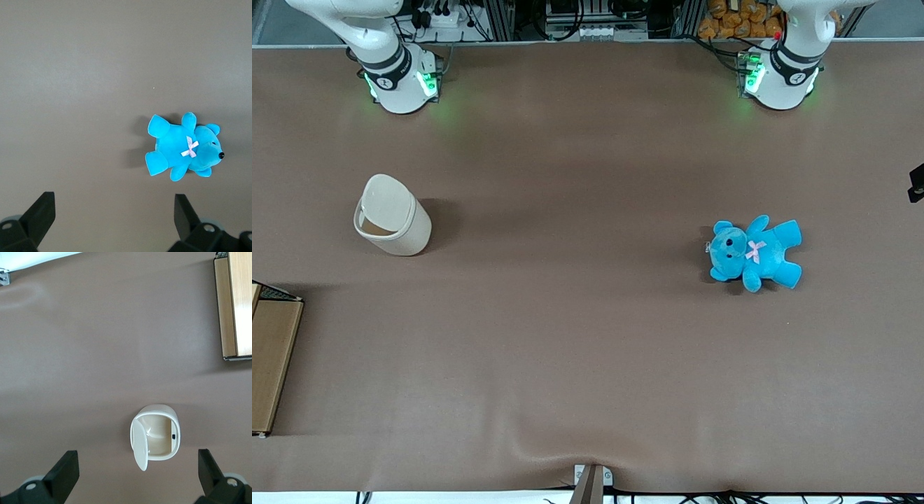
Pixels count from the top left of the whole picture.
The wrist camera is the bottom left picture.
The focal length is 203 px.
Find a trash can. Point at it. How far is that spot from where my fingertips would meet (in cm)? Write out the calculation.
Where the fingertips would meet: at (140, 448), depth ≈ 15.5 cm
Trash can: at (158, 437), depth ≈ 64.9 cm
Ahead = object depth - fingertip depth = 64.9 - 15.5 = 49.4 cm
Right of the fingertips ≈ 2.8 cm
Down from the fingertips ≈ 13.5 cm
Distance = sqrt(ahead^2 + right^2 + down^2) = sqrt(49.4^2 + 2.8^2 + 13.5^2) = 51.3 cm
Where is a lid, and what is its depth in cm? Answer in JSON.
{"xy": [139, 445], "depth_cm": 53.9}
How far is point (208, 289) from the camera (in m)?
0.62
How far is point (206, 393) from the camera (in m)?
0.65
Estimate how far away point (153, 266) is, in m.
0.64
